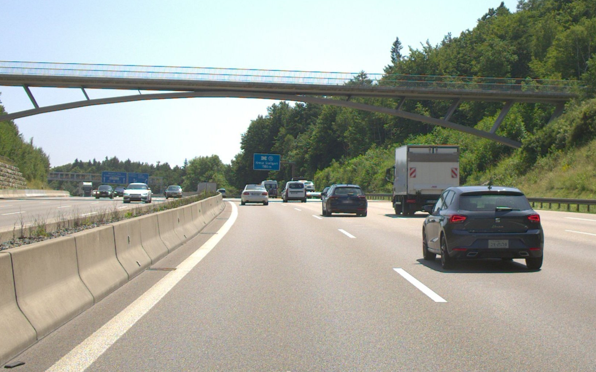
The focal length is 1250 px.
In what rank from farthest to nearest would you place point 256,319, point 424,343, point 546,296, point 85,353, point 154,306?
1. point 546,296
2. point 154,306
3. point 256,319
4. point 424,343
5. point 85,353

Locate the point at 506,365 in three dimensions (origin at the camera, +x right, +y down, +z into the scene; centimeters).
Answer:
(172, 148, 1032)

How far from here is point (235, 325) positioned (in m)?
13.1

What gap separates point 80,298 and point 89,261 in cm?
153

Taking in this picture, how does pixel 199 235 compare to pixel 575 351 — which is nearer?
pixel 575 351

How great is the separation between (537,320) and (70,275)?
511 centimetres

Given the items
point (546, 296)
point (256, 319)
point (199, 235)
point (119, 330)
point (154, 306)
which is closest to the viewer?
point (119, 330)

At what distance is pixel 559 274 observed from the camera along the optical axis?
19.8m

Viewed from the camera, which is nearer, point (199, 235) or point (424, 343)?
point (424, 343)

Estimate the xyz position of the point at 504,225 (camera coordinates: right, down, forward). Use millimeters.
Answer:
(3251, 623, 19608)

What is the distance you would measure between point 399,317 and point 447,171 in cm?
4091

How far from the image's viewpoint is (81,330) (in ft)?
40.7

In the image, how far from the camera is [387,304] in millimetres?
15295

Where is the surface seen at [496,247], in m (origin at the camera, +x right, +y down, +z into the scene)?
(3.12, 0.95, 19.56)

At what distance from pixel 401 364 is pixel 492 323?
10.5 feet

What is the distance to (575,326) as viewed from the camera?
1314 centimetres

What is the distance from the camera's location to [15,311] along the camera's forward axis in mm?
11005

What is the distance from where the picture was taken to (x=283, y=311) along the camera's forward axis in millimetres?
14427

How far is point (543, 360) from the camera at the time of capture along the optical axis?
34.8 feet

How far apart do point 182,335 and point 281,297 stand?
447cm

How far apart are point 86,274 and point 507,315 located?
16.2 feet

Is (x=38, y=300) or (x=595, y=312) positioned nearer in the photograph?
(x=38, y=300)

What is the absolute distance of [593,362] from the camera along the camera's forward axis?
1039 cm
